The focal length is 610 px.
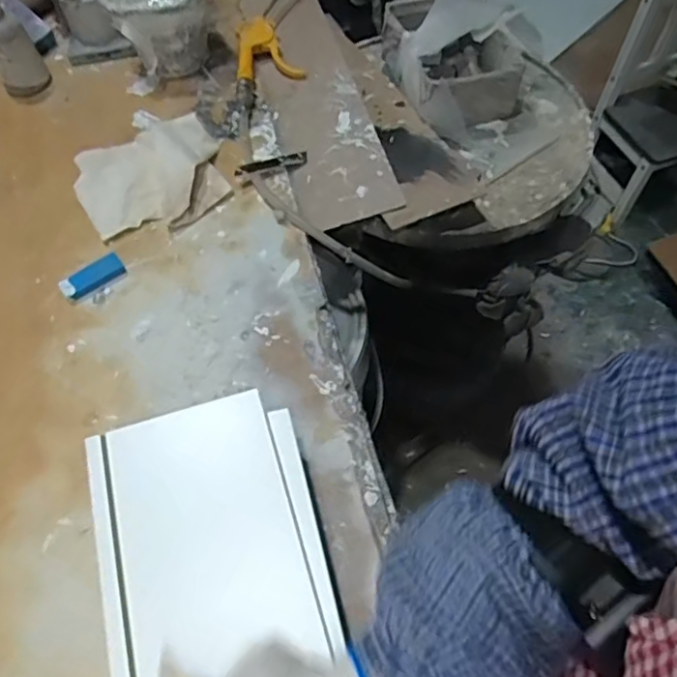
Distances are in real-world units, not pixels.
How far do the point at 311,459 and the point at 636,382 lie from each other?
0.309 meters

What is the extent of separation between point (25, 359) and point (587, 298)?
4.607 ft

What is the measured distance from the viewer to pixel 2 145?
78.4cm

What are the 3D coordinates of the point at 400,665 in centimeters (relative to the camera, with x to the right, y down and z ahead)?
(3.5, 18.2, 33.9)

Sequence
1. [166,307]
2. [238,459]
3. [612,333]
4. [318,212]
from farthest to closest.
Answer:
[612,333] > [318,212] > [166,307] > [238,459]

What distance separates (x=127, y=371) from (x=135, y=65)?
49.1 centimetres

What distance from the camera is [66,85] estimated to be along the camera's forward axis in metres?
0.849

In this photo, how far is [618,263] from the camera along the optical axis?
5.474 ft

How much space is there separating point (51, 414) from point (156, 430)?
0.163 m

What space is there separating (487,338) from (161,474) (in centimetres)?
77.9

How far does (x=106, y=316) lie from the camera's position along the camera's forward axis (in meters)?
0.639

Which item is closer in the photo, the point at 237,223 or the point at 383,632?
the point at 383,632

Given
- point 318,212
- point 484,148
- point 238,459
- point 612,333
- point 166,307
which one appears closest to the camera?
point 238,459

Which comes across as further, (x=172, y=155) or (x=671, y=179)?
(x=671, y=179)

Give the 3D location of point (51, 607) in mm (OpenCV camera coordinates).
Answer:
(-235, 220, 492)

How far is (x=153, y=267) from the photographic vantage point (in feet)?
2.209

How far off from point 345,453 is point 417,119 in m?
0.462

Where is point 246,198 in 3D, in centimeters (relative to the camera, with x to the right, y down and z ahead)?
(-10.9, -16.4, 71.4)

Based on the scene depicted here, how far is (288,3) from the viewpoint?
0.936 metres

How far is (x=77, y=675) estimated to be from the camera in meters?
0.466

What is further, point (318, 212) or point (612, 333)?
point (612, 333)

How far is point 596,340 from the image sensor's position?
61.78 inches

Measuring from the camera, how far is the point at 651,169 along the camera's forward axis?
158.3cm
